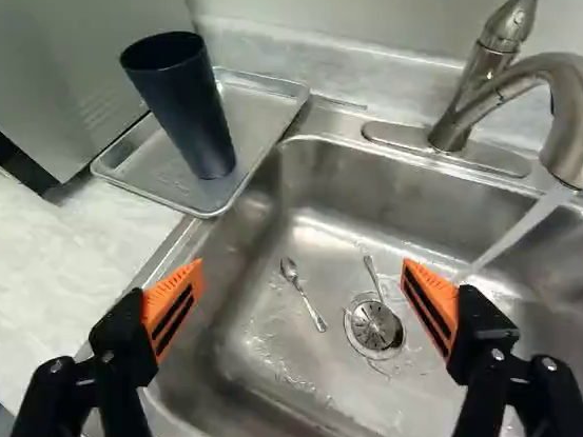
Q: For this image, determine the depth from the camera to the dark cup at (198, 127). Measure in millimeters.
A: 301 mm
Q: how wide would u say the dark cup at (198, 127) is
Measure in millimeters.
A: 78 mm
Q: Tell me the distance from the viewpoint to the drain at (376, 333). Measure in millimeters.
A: 459 mm
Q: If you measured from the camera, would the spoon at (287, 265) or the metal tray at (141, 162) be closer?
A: the metal tray
